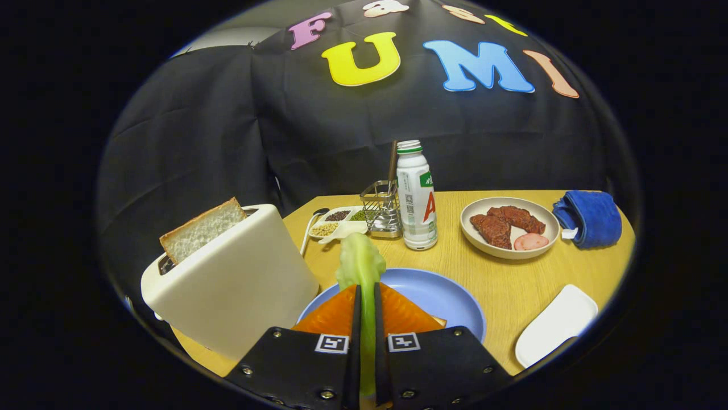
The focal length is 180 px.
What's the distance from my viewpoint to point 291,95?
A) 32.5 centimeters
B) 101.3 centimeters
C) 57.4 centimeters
C

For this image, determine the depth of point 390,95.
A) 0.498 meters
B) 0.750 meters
A

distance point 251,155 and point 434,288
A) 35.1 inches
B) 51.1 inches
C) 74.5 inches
A

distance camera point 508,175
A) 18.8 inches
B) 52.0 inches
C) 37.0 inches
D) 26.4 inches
A

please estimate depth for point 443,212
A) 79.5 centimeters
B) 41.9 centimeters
B

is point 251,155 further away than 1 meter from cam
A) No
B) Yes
A

